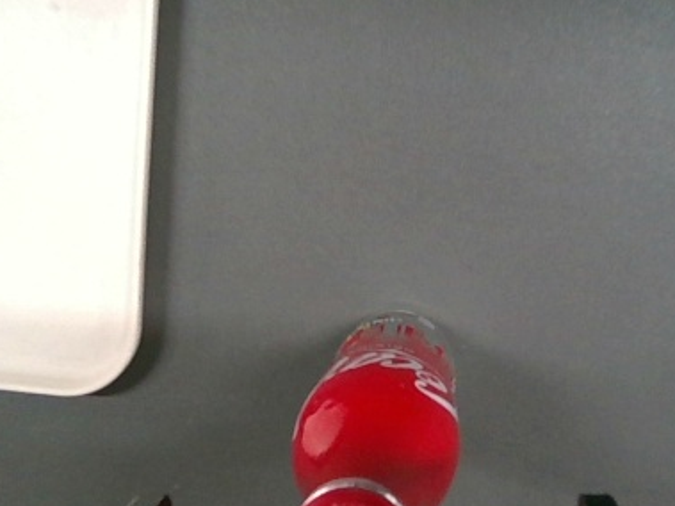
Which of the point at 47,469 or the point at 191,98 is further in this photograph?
the point at 47,469

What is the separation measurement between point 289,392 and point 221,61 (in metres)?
0.155

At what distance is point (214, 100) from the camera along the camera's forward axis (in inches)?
12.55

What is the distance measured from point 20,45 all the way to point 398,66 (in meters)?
0.171

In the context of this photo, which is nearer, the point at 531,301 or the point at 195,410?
the point at 531,301

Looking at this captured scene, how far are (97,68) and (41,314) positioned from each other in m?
0.117

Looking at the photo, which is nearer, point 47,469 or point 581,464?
point 581,464

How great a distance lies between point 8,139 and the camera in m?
0.331

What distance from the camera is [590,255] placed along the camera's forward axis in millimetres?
303

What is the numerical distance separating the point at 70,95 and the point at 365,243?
0.150m

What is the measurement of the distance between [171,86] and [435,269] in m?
0.145

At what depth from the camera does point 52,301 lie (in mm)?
335

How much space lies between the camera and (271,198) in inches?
12.57

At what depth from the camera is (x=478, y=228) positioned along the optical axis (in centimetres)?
30.9

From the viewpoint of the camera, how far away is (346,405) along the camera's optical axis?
197mm

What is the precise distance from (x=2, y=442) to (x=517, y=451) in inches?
9.71

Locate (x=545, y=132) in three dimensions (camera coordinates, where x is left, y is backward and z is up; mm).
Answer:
(-94, -302, 54)

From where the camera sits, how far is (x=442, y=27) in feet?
0.997

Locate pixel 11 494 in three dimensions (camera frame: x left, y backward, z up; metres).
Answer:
(0.157, -0.346, -0.117)

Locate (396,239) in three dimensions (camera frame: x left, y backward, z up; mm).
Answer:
(-27, -314, 6)

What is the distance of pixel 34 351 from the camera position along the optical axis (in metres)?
0.338
